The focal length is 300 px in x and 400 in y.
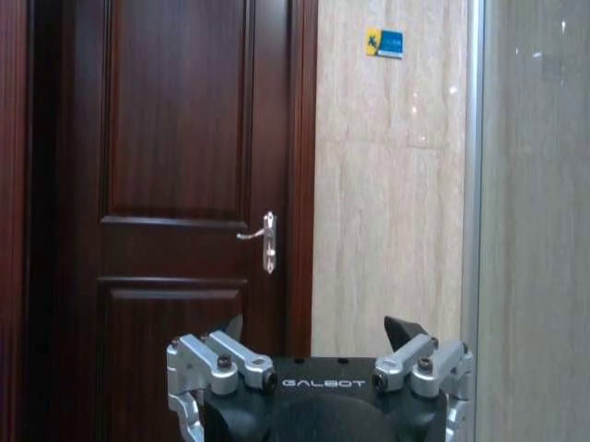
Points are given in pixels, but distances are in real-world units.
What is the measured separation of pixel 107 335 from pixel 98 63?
24.66 inches

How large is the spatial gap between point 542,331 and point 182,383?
111.5 centimetres

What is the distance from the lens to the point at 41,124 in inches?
32.02

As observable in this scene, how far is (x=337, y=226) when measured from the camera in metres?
0.919

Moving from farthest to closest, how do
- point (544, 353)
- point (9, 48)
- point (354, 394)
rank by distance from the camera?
point (544, 353), point (9, 48), point (354, 394)

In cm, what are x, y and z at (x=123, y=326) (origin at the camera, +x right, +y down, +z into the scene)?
(-54.3, 23.5, 91.6)

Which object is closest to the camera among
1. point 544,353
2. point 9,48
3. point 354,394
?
point 354,394

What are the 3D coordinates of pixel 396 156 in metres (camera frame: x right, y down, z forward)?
(0.305, -0.163, 0.951)

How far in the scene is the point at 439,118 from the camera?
974mm

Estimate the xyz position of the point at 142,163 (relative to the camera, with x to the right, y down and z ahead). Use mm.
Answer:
(-490, -143, 925)

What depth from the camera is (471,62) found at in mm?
981

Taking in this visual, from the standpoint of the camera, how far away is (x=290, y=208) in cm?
92.8

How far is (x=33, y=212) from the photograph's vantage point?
79.5cm

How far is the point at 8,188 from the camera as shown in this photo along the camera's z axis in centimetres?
76.0

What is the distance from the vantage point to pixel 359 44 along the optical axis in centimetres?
94.6

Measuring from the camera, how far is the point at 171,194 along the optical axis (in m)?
0.938

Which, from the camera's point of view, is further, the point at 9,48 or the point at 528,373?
the point at 528,373

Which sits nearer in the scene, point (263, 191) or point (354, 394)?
point (354, 394)

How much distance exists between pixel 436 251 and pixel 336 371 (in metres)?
0.933

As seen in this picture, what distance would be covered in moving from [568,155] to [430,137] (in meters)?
0.388

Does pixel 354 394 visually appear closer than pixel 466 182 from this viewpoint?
Yes

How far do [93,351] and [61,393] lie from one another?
0.412 feet

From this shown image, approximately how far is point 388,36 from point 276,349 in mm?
835
